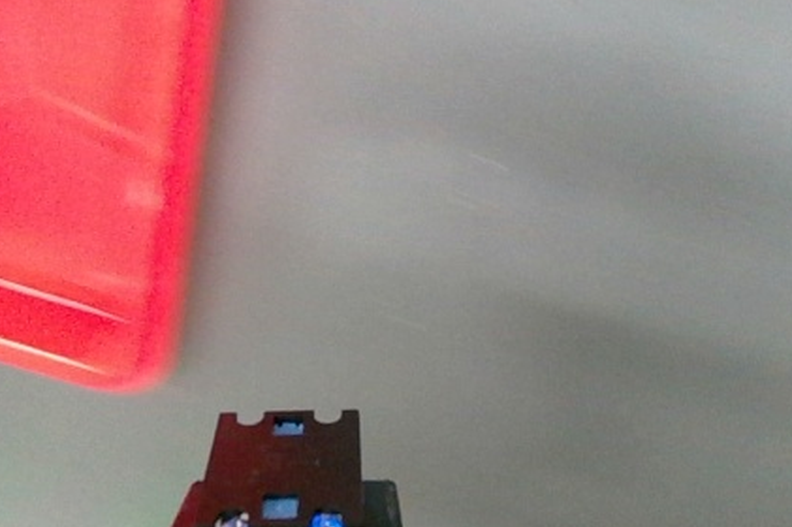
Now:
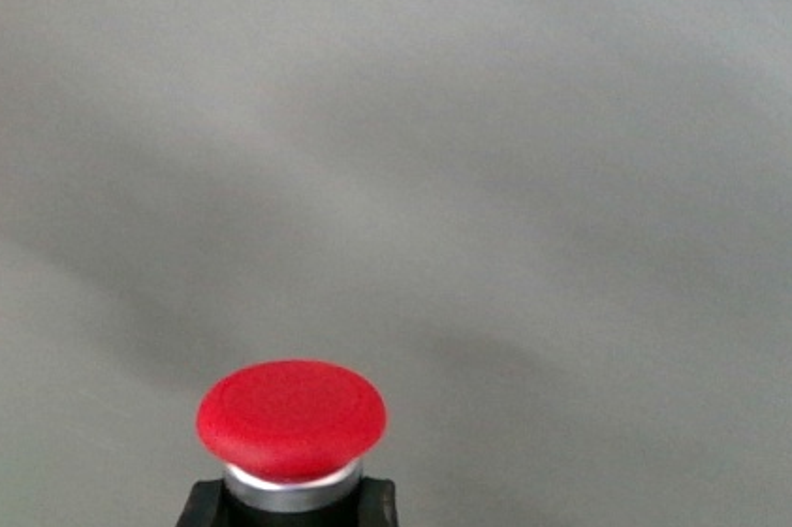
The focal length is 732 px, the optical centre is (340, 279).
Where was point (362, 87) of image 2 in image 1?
out of view
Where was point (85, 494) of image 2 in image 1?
[447, 264]
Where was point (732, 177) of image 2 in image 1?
out of view
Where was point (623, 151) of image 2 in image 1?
out of view
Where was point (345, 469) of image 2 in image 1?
moved
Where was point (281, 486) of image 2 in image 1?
moved
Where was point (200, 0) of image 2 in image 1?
out of view
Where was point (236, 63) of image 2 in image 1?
out of view
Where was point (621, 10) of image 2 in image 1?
out of view
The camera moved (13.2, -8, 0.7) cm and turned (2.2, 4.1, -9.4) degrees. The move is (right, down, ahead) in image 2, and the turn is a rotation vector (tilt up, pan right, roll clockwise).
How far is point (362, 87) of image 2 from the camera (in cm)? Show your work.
In image 1: out of view, so can't triangulate
Depth by eye ≈ 21.1 cm
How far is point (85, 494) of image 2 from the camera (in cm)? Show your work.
In image 1: (447, 264)
Lens distortion: small
Without the rotation = (447, 264) rotated by (-2.2, -4.1, 9.4) degrees = (393, 305)
Shift in x = 393 - 85 = 308 px
Pixels from centre = 393 - 340 = 53 px
Depth = (focal length · move right - pixels from centre · move ahead) / shift = (732 · 13.2 - 53 · 0.7) / 308 = (9662.4 - 37.1) / 308 = 9625.3 / 308 = 31.3 cm
